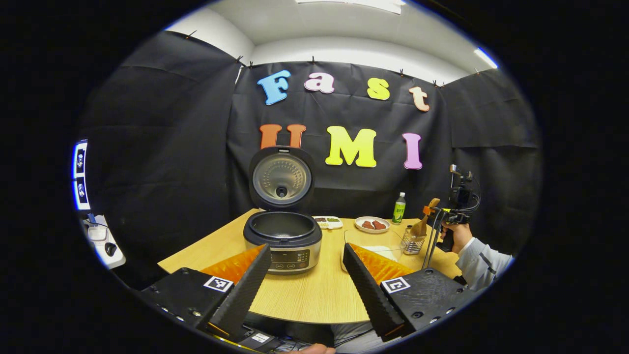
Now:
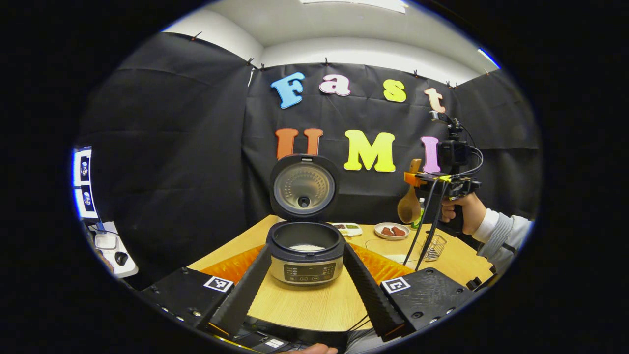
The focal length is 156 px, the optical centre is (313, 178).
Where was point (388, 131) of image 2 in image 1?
[370, 127]
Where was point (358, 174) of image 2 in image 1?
[339, 168]
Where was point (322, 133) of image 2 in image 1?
[305, 129]
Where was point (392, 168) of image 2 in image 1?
[373, 163]
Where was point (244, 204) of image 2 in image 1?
[228, 198]
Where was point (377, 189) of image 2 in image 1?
[357, 183]
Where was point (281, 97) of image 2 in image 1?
[267, 93]
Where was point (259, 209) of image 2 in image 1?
[242, 203]
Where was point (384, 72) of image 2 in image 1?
[369, 71]
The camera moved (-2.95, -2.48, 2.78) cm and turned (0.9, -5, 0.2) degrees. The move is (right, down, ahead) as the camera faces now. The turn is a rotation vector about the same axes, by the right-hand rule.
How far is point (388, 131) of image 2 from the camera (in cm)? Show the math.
Match in image 1: (370, 127)
Lens distortion: too large to triangulate
Depth ≈ 93.9 cm
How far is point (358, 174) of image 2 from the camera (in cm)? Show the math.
Match in image 1: (339, 168)
Lens distortion: small
Corrected for the turn = (339, 168) rotated by (-0.9, 5, -0.2) degrees = (353, 170)
Disparity in x = 353 − 358 = -5 px, too small to triangulate
Depth ≈ 95.8 cm
